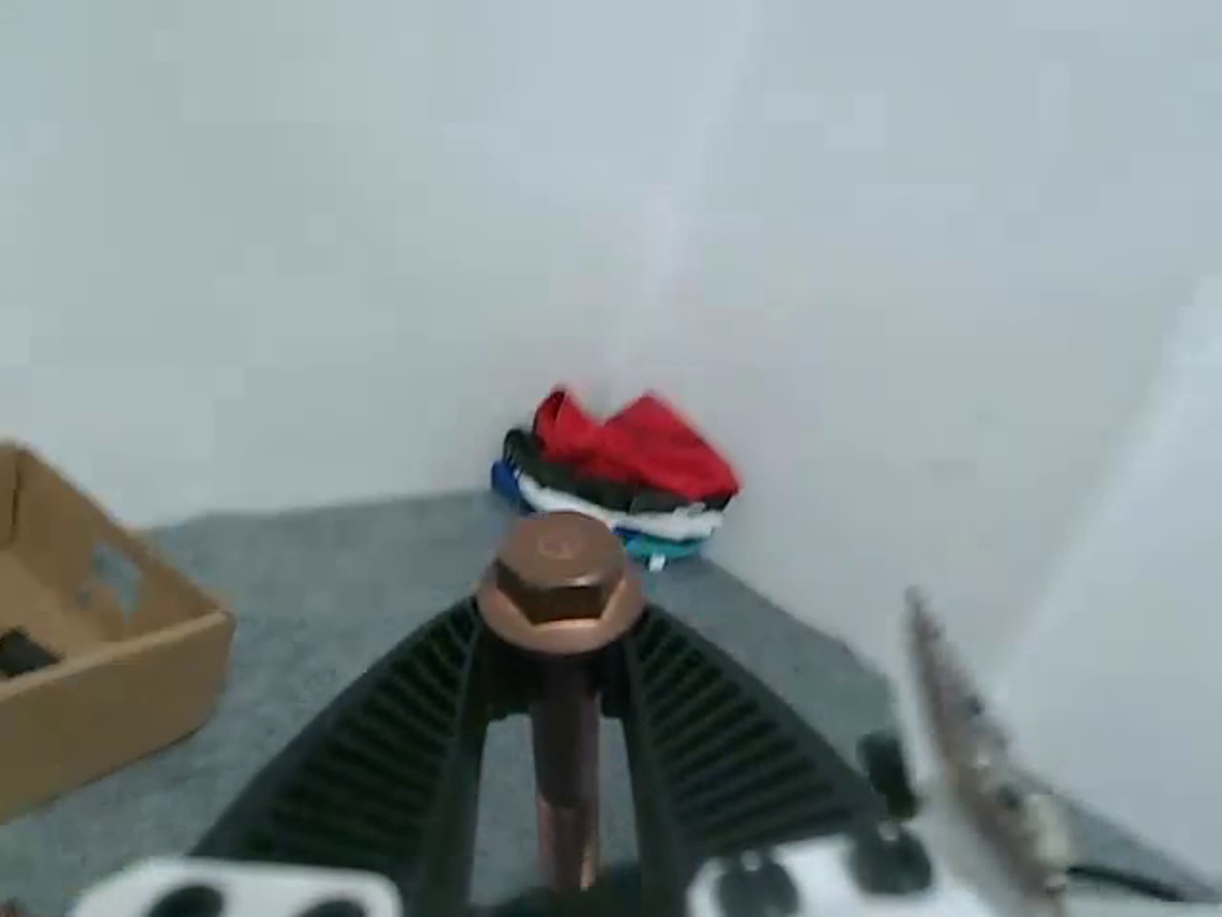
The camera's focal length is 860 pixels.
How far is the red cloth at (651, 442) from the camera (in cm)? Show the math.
True size ≈ 17.9 cm
Edge pixels: (535, 415), (723, 459)
Apparent size = √((723 − 535)² + (459 − 415)²) = 193 px
Distance = focal length × true size / apparent size = 860 × 17.9 / 193 = 79.8 cm
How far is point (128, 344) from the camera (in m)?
0.502
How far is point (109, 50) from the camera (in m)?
0.430
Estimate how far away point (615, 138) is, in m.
0.717
